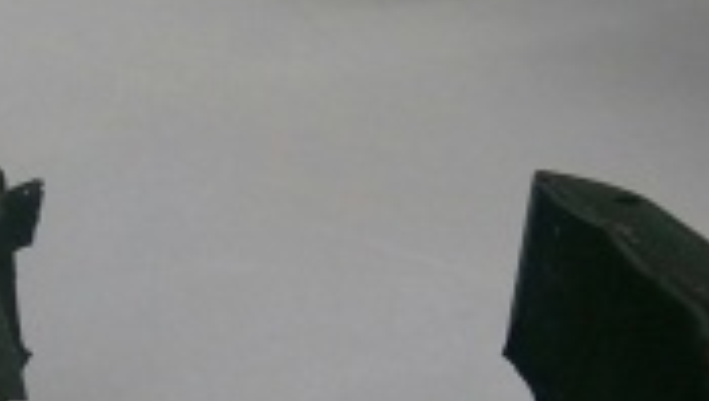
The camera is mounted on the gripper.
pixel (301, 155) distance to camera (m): 0.226
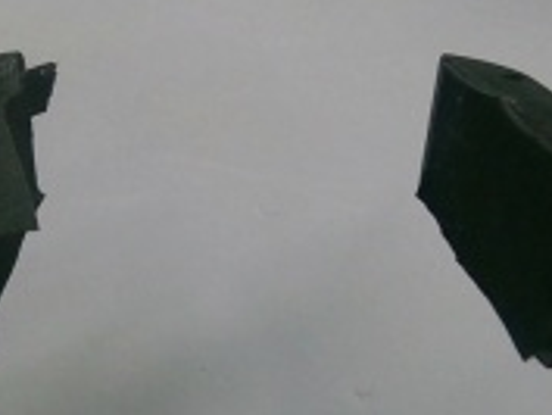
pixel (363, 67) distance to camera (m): 0.240
